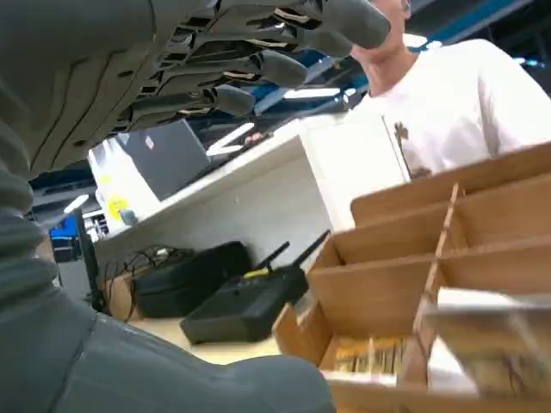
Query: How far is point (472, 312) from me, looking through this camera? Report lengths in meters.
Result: 0.105 meters.
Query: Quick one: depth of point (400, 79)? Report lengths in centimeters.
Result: 83.4 centimeters.
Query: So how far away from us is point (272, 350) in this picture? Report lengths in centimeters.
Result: 45.0 centimeters.
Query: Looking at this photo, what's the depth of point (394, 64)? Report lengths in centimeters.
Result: 81.5 centimeters.
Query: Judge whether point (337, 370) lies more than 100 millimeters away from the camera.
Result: Yes.
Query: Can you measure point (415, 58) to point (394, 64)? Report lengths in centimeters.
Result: 5.4 centimeters.
